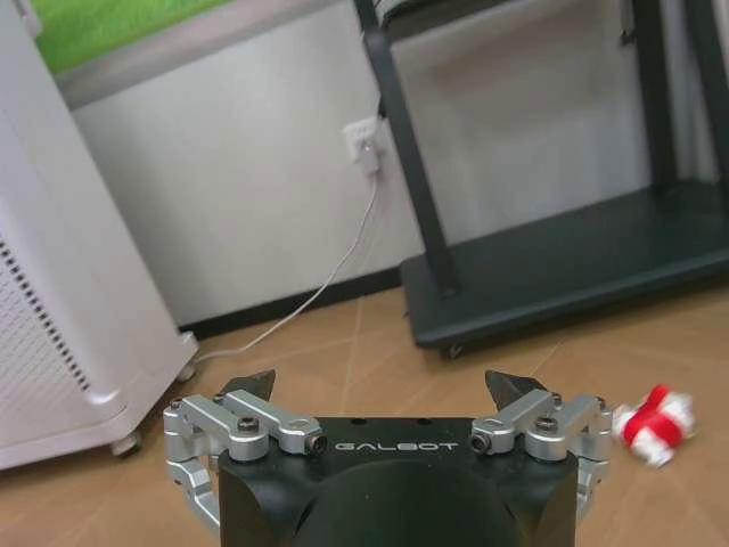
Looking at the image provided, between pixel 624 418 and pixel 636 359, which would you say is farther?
pixel 636 359

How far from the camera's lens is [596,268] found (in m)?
0.77

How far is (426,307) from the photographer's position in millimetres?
835

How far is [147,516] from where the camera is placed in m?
0.68

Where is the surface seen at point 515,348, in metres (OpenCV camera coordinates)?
(0.275, 0.124, 0.779)

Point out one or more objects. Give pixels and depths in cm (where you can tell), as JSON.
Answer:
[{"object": "cable", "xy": [309, 301]}, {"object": "wrapper", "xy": [652, 416], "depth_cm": 48.8}]

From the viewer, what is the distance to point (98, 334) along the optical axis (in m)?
0.79

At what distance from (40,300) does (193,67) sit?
0.65 meters

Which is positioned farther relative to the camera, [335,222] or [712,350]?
[335,222]

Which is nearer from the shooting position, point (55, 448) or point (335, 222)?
point (55, 448)

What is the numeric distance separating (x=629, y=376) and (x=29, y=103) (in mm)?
1077

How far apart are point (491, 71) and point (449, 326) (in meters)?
0.64

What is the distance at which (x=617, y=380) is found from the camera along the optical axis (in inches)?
24.66

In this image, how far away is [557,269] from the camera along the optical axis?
80.9cm

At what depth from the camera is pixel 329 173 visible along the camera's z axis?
1128 mm

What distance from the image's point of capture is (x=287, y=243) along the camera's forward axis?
3.944 feet

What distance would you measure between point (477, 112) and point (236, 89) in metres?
0.58

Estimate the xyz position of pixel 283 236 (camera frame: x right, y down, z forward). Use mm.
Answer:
(-202, -110, 1197)
